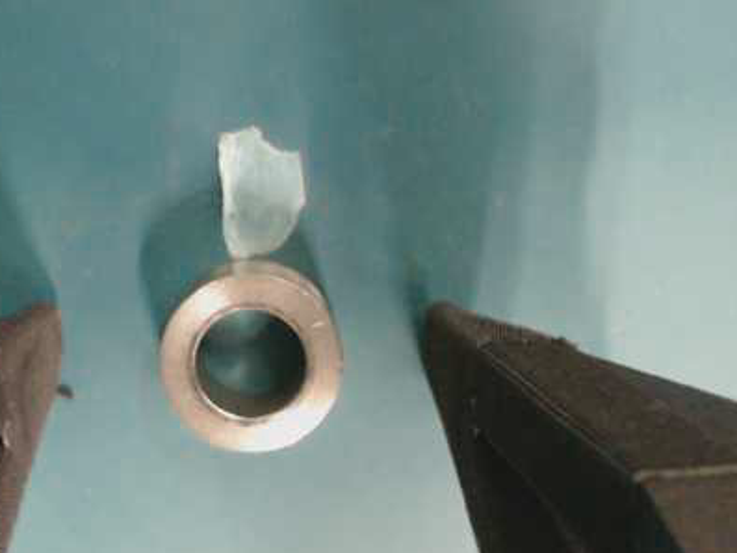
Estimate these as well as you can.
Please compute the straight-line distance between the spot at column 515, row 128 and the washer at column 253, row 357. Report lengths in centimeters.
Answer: about 4.9 cm
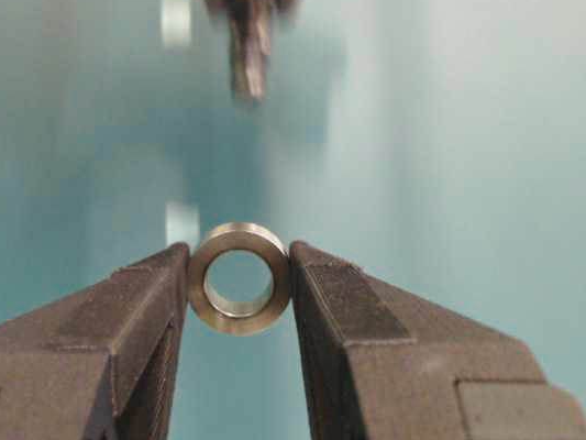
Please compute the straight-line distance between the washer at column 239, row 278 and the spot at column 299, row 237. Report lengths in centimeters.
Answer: about 2.6 cm
